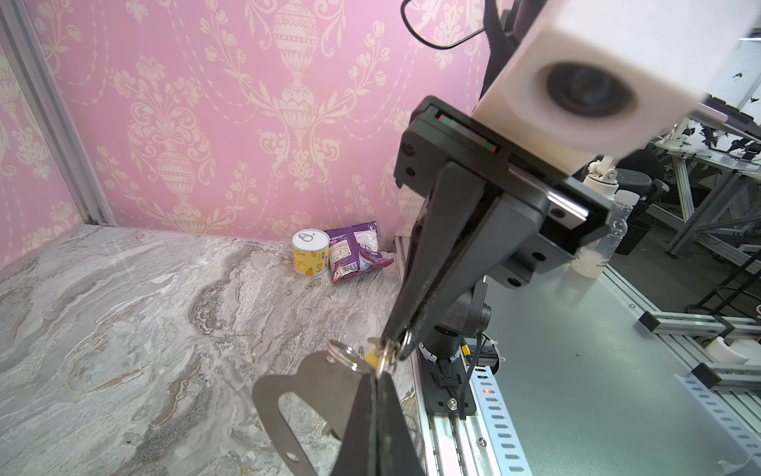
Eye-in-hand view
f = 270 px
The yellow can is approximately 0.070m in width.
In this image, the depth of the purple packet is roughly 0.581m.
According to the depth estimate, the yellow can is 0.527m from the camera.
